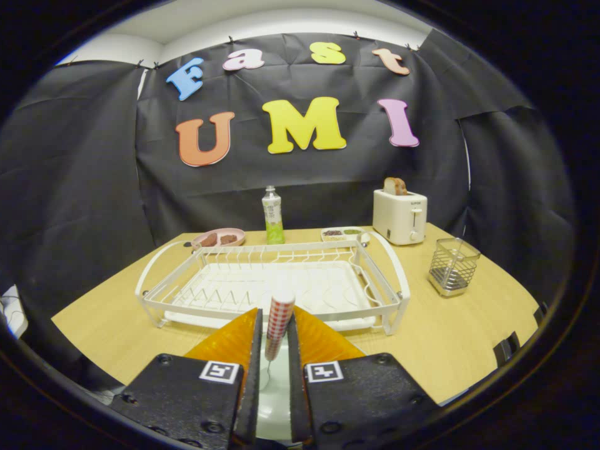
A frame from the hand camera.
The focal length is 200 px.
Input: which is deeper point 122,295 or point 247,343
Output: Point 122,295.
Input: Is it more than 50 inches from the camera to point 365,192? Answer yes or no.
Output: No.
Input: How far is point 294,124 from where the picture was taken?
Output: 31.0 inches.
Input: For this photo, is point 257,287 or point 333,309 closer to the camera?
Output: Point 333,309.
Input: Checking: how far is point 295,202 from my camera right now?
Output: 34.4 inches.
Input: Point 295,202 is how far from point 257,287?
Output: 22.0 inches.
